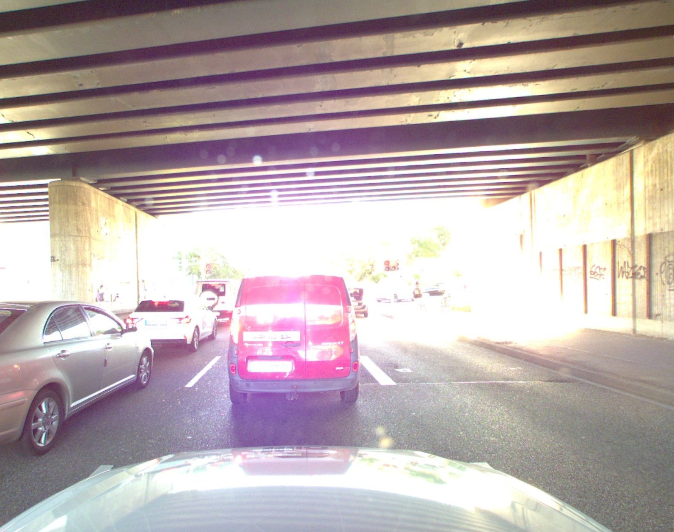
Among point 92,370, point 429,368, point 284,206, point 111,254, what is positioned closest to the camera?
point 92,370

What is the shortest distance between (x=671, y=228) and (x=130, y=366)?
11613mm

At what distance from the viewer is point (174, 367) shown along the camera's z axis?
777cm

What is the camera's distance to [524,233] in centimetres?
1608

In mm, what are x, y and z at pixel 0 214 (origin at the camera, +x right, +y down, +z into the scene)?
(-15816, -2423, 17576)

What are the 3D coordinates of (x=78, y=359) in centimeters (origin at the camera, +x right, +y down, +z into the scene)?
(-286, 101, 415)

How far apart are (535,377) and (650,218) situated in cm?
607

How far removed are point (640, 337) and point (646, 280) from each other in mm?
1403

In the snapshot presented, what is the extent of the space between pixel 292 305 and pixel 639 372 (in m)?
5.54

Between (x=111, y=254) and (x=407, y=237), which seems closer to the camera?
(x=111, y=254)

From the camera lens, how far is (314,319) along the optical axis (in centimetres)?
517

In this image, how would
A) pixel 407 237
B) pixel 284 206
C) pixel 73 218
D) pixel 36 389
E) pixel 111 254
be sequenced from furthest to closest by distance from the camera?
pixel 407 237, pixel 284 206, pixel 111 254, pixel 73 218, pixel 36 389

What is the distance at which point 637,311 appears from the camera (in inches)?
438

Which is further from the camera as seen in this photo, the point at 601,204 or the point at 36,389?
the point at 601,204

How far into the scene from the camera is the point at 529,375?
294 inches

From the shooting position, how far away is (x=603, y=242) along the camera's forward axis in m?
12.2

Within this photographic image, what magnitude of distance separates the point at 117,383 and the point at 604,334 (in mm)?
11318

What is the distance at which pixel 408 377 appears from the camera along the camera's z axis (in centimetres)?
717

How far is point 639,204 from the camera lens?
1118 centimetres

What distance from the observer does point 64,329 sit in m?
4.12

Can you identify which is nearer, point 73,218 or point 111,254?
point 73,218

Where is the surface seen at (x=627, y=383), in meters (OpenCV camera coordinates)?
(4.16, 1.71, 6.46)

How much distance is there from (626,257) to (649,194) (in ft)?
5.17
